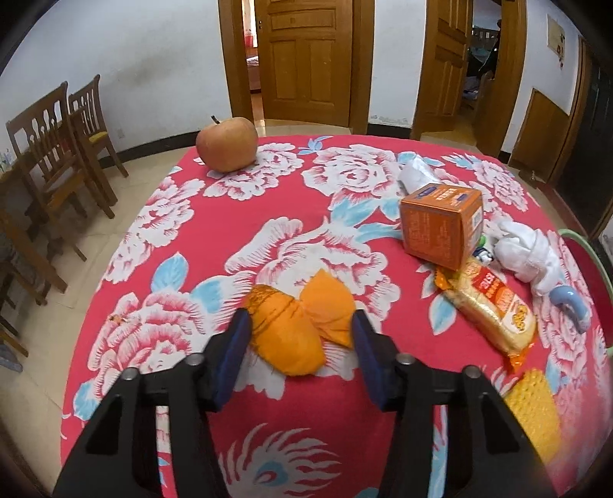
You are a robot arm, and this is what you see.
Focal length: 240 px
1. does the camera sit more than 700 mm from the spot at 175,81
Yes
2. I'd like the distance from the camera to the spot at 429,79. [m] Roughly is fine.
The camera is 1.16 m from the spot at 429,79.
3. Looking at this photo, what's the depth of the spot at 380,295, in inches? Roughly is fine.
Maybe 6 in.
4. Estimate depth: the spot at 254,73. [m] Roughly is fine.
Somewhere near 2.13 m.
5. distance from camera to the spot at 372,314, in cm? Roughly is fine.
It's 14 cm away.
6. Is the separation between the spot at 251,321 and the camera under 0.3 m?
Yes
